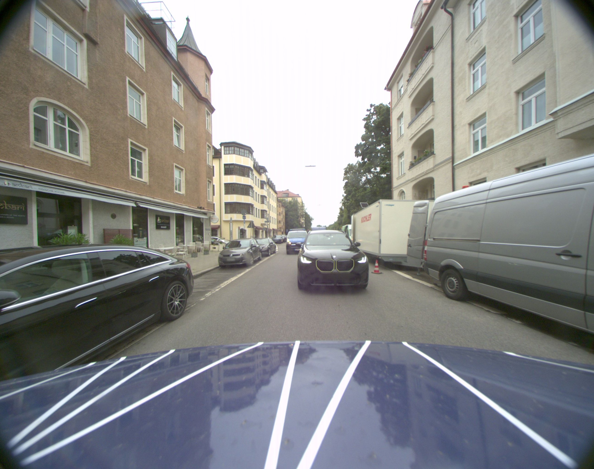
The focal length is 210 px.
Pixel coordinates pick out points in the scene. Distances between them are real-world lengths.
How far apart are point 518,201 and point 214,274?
10007 mm

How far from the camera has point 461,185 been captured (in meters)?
13.3

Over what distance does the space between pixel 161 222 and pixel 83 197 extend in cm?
507

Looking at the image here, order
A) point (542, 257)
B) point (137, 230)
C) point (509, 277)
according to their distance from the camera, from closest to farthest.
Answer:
point (542, 257)
point (509, 277)
point (137, 230)

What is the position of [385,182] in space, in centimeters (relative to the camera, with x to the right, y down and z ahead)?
(1414, -878, 3376)

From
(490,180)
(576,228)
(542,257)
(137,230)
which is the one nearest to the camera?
(576,228)

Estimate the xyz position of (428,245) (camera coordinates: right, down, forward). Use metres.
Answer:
(3.58, 0.25, 5.72)

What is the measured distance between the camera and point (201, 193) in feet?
61.4

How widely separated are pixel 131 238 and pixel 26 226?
3.99 m

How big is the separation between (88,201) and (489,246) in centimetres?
1345

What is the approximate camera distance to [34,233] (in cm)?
732

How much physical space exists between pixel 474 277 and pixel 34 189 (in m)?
13.0

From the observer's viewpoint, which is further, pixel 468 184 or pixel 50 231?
pixel 468 184

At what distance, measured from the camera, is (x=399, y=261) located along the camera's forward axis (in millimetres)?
8414

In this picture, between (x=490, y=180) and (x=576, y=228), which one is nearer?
(x=576, y=228)

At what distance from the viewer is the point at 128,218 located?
11.2 m

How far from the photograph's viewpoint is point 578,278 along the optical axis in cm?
260

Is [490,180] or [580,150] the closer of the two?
[580,150]

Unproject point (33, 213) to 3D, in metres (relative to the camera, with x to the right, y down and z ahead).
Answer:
(-9.25, -0.83, 7.30)

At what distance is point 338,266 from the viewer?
5.34m

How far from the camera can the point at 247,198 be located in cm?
3592

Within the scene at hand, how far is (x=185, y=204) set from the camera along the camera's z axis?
650 inches

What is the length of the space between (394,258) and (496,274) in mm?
4792
